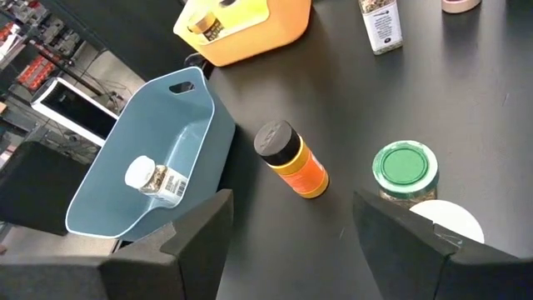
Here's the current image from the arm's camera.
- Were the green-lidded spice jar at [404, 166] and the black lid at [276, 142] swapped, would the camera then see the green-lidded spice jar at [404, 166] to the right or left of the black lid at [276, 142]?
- left
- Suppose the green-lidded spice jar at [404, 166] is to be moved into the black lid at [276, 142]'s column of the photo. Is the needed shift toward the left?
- yes
